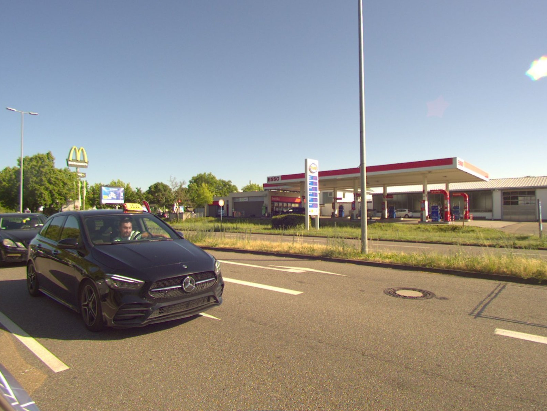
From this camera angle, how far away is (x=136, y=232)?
628 centimetres

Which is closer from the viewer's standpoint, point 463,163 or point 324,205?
point 463,163

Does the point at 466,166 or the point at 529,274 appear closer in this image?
the point at 529,274

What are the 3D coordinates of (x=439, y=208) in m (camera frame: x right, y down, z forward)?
(16.99, 0.33, 34.98)

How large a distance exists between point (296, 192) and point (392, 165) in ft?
92.3

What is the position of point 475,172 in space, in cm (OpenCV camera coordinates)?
(2167, -339, 3675)

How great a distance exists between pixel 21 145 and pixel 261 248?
95.4 feet

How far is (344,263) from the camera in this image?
939 cm

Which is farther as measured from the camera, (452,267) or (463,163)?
(463,163)

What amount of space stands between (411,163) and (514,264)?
27951mm

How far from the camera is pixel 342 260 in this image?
947cm

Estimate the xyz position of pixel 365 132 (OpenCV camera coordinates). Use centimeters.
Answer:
(267, -207, 990)

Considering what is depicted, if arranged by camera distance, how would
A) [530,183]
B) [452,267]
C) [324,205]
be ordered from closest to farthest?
[452,267] → [530,183] → [324,205]

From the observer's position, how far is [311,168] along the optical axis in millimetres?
31441

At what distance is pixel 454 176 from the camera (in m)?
38.5

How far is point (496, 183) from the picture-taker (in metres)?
53.2

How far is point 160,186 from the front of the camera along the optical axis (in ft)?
237

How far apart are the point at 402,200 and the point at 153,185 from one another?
164 ft

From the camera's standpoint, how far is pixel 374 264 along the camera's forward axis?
886 cm

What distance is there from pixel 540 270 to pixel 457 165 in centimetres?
2676

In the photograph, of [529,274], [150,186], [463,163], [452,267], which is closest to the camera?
[529,274]

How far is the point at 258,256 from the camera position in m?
11.1

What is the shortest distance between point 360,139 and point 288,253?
3981 mm
